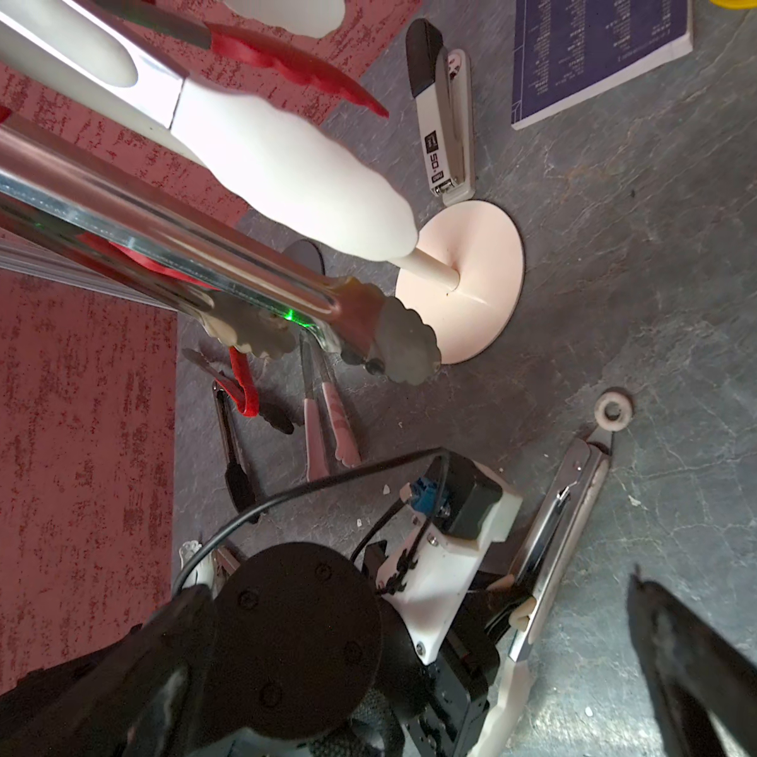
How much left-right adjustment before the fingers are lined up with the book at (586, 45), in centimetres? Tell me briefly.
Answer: From here, 12.6 centimeters to the right.
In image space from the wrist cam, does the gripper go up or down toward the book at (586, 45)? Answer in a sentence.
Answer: Shift up.
